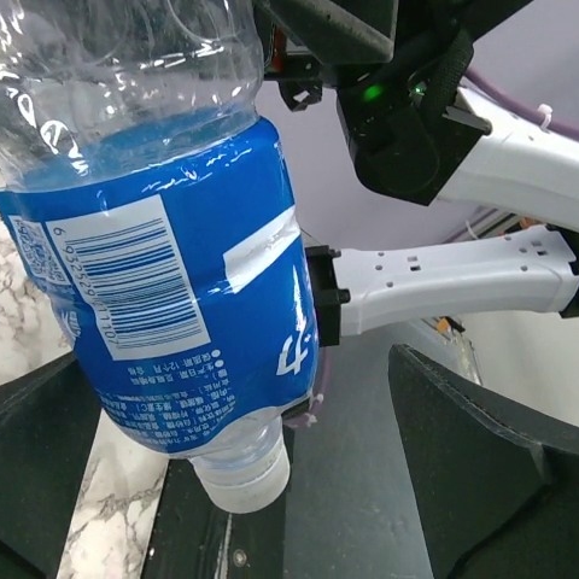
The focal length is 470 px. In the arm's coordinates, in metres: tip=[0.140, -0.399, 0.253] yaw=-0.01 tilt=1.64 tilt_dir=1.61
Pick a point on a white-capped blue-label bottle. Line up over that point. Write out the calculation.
White-capped blue-label bottle: pixel (145, 205)
Spot straight below the gripper: (11, 546)
Gap right in the picture ≈ -0.056 m (as if seen from straight overhead; perspective puts the point's pixel right of the landing spot)
Gap up in the picture ≈ -0.025 m (as if seen from straight overhead; perspective puts the point's pixel above the landing spot)
Picture right, in the arm's axes = (cos(yaw), sin(yaw)) = (cos(-0.01), sin(-0.01)) = (1.000, -0.010)
Picture up, in the arm's axes = (-sin(yaw), cos(yaw)) = (0.010, 1.000)
Move = gap right × picture right + gap up × picture up = -0.056 × (1.000, -0.010) + (-0.025) × (0.010, 1.000) = (-0.056, -0.024) m
New position = tip + move = (0.140, -0.399) + (-0.056, -0.024) = (0.084, -0.423) m
Distance to move = √((-0.056)² + (-0.024)²) = 0.061 m
Already lined up (within 0.02 m)? 0.061 ≥ 0.02, so no
